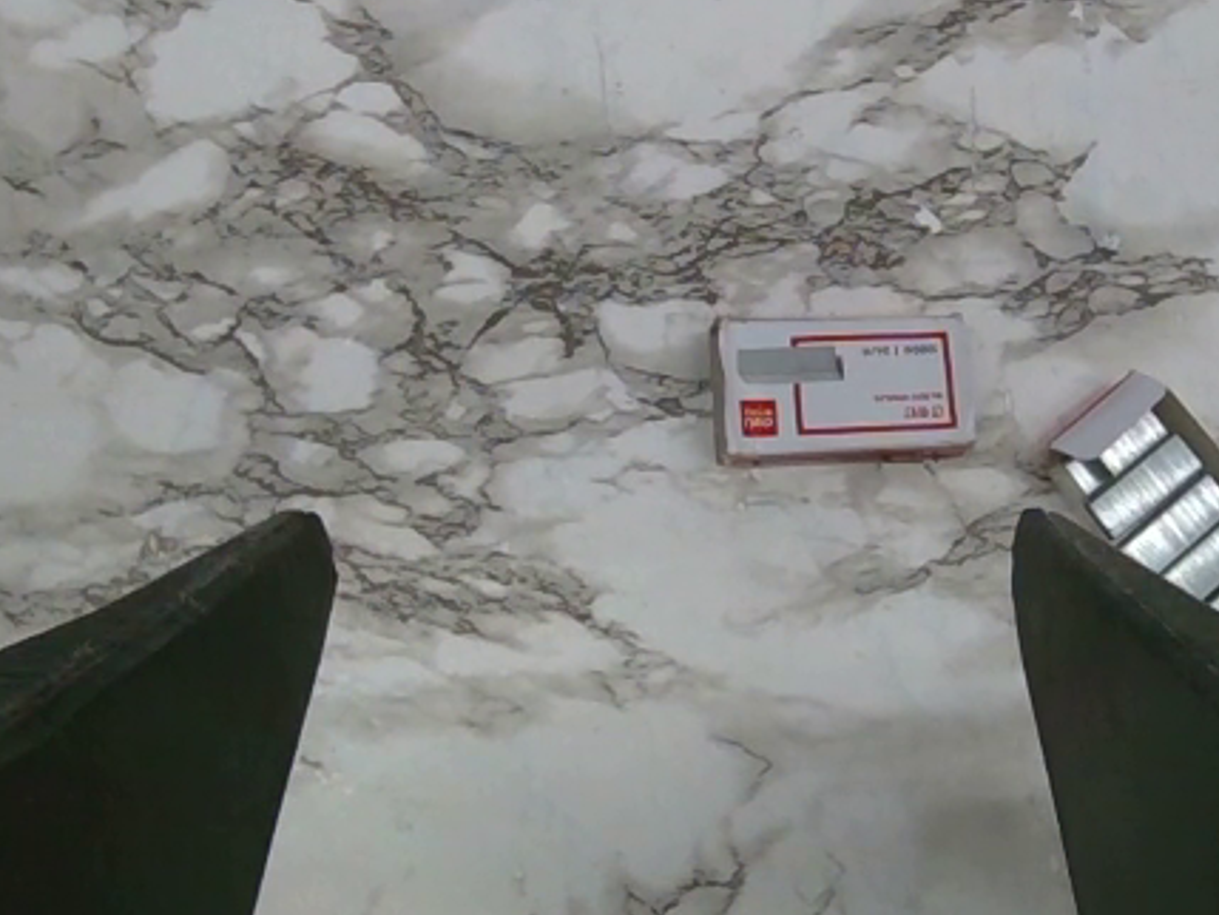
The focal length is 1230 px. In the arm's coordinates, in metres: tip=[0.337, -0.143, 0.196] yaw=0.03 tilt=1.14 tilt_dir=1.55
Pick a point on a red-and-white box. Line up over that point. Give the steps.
Red-and-white box: at (836, 385)
Going straight down, the gripper lands at: (622, 640)
Error right in the image ≈ 0.055 m
Error up in the image ≈ 0.065 m
Image right, in the arm's axes = (cos(yaw), sin(yaw)) = (cos(0.03), sin(0.03)) = (1.000, 0.030)
Image up, in the arm's axes = (-sin(yaw), cos(yaw)) = (-0.030, 1.000)
Move = error right · image right + error up · image up = 0.055 · (1.000, 0.030) + 0.065 · (-0.030, 1.000) = (0.053, 0.067) m
Goal = tip + move = (0.337, -0.143) + (0.053, 0.067) = (0.390, -0.076) m
Distance to move = √(0.053² + 0.067²) = 0.085 m
Lined up before the move (within 0.02 m)? 0.085 ≥ 0.02, so no
